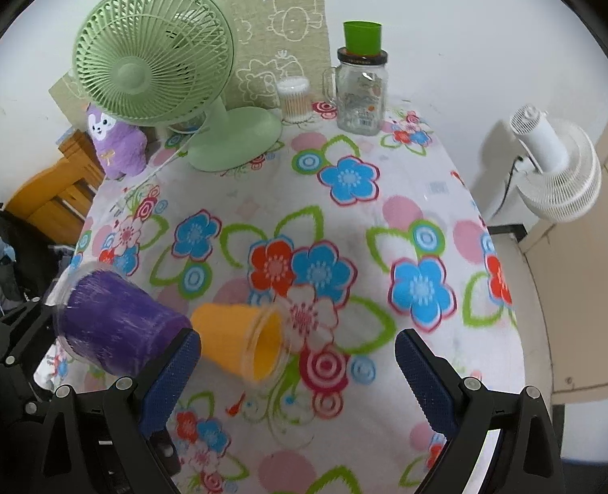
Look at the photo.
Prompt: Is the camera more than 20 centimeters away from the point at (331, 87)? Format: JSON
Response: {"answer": true}

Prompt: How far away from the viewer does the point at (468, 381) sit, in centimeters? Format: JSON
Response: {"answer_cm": 6.4}

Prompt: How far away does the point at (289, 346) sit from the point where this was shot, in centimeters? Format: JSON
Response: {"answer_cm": 23.2}

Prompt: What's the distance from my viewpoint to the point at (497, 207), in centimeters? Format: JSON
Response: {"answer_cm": 53.0}

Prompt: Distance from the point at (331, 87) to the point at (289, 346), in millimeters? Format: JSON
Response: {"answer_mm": 466}

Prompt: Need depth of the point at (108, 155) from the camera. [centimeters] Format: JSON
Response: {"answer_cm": 35.4}

